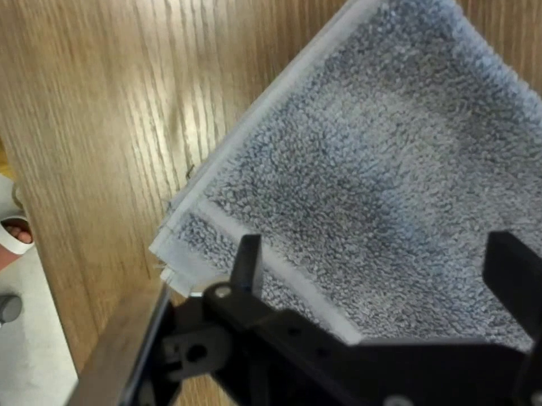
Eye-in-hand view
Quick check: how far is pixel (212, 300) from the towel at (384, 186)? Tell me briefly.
roughly 0.113 m
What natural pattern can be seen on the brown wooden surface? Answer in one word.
Grain
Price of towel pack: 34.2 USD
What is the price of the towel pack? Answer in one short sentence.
The towel pack costs 34.2 USD.
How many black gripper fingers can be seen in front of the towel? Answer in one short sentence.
There are two black gripper fingers.
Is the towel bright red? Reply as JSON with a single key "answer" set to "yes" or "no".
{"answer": "no"}
